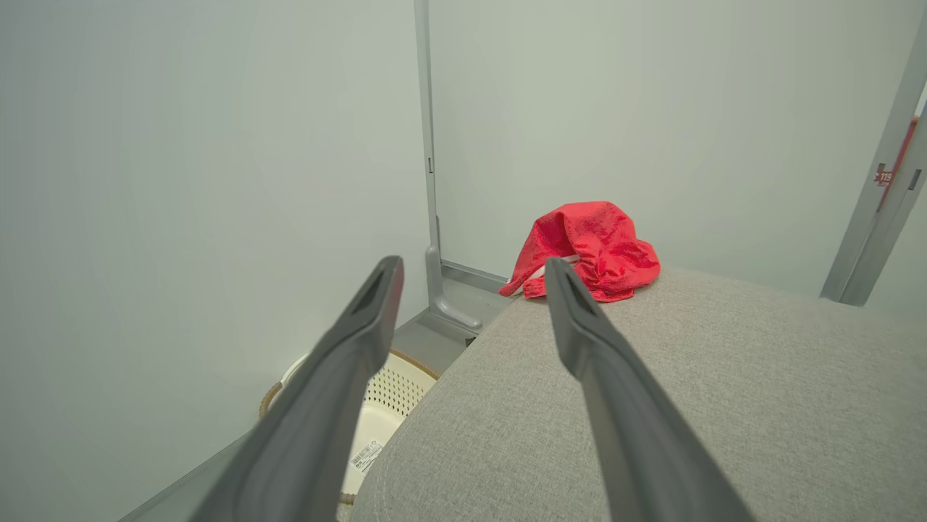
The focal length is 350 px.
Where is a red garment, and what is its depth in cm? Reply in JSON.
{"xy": [587, 229], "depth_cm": 47.1}
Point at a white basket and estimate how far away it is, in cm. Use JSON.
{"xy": [403, 379], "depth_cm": 67.7}
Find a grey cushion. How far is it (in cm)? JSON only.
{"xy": [790, 372], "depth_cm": 30.5}
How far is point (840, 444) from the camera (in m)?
0.239
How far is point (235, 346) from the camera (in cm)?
54.7
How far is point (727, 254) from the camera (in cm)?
72.8
